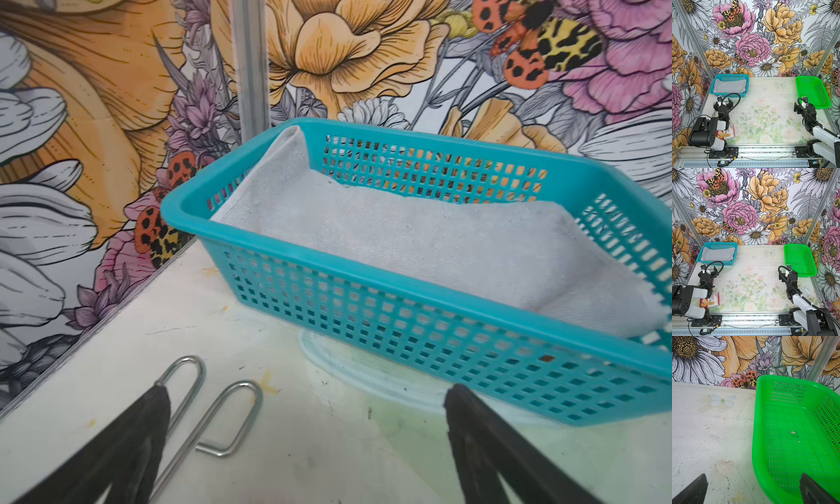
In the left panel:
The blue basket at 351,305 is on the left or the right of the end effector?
The blue basket at 351,305? right.

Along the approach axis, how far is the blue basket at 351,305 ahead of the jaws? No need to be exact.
Roughly 3 inches ahead of the tips.

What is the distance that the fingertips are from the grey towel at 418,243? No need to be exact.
roughly 8 inches

